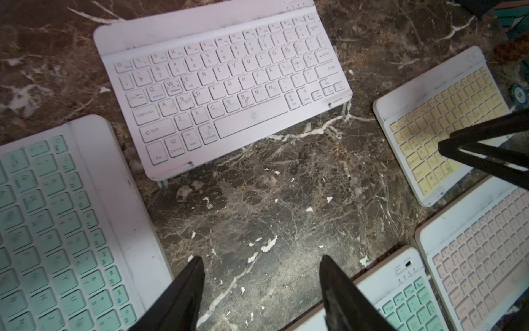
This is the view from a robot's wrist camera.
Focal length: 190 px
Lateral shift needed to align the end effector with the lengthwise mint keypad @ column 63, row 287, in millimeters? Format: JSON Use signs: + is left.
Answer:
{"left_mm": 161}
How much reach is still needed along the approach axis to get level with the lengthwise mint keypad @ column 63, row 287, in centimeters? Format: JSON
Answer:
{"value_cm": 3}
